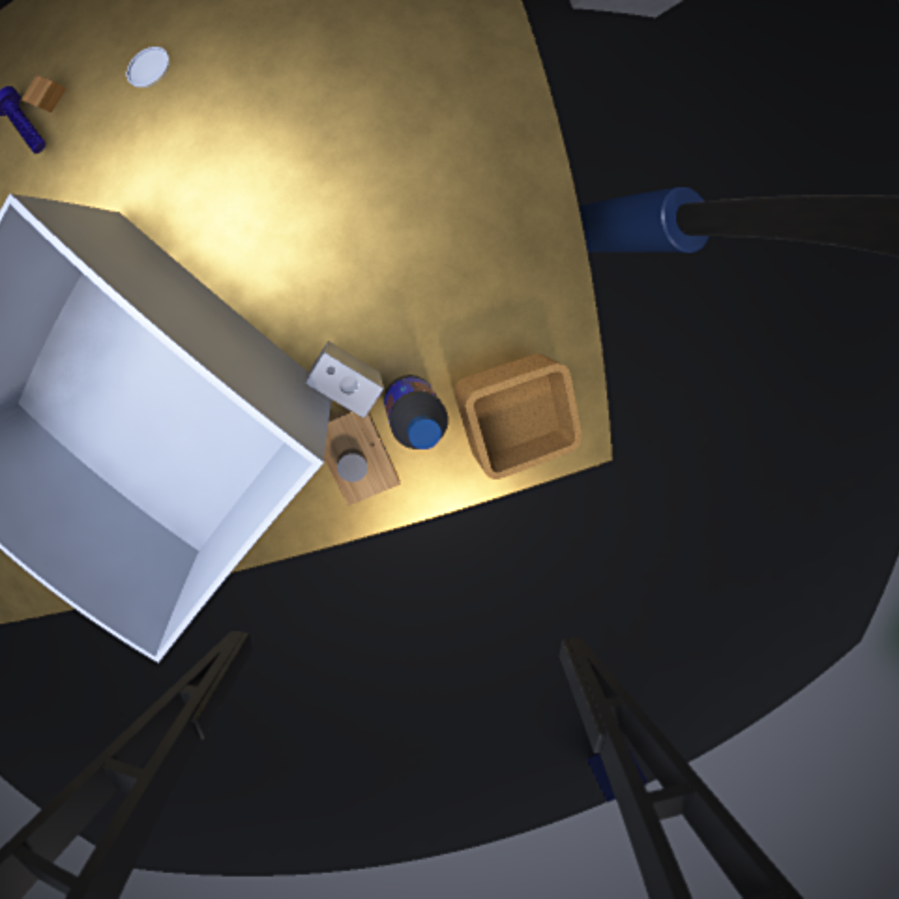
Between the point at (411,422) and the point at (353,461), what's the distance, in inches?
5 inches.

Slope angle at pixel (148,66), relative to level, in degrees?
1 degree.

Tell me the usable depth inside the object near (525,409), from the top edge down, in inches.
2 inches.

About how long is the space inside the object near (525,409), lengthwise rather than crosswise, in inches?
4 inches.

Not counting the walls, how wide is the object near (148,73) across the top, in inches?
2 inches.

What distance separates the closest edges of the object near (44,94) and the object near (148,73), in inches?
4 inches.

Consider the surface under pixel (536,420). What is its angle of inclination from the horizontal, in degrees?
0 degrees.

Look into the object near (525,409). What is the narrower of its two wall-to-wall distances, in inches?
4 inches.

